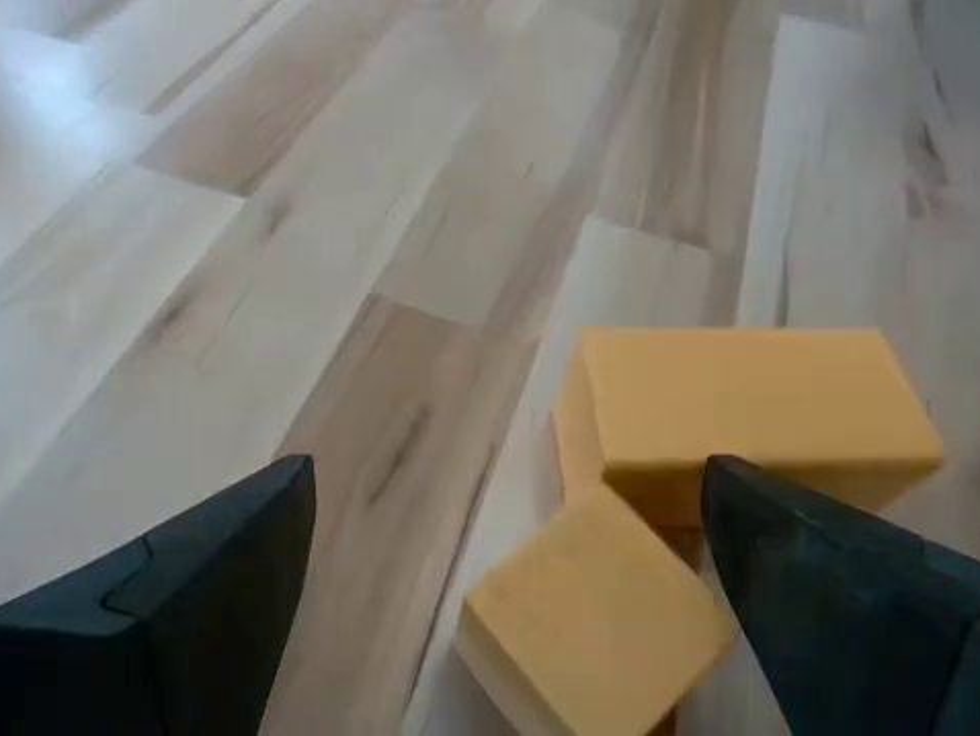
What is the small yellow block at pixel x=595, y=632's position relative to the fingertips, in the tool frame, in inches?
right 0.4 in / down 0.4 in / back 0.9 in
